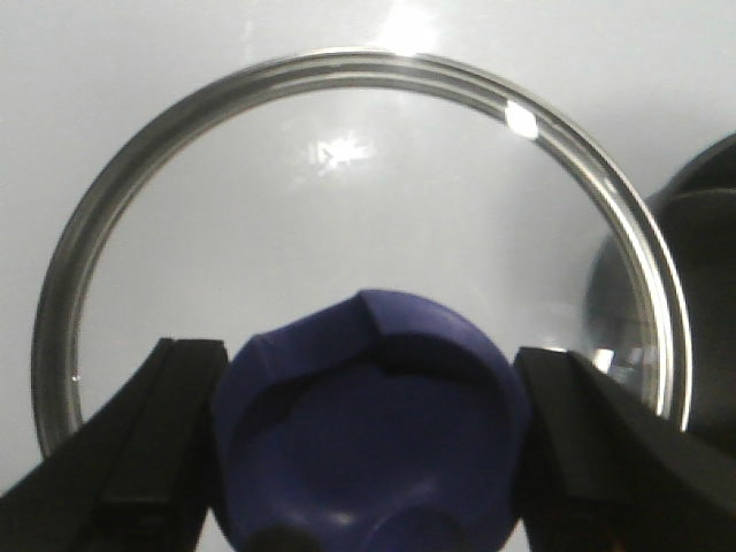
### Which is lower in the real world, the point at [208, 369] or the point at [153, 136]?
point at [153, 136]

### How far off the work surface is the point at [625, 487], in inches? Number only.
9.3

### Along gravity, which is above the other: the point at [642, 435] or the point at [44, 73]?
point at [642, 435]

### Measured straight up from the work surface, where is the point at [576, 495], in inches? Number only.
9.4

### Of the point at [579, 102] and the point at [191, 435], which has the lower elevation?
point at [579, 102]

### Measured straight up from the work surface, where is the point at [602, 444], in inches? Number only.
9.1

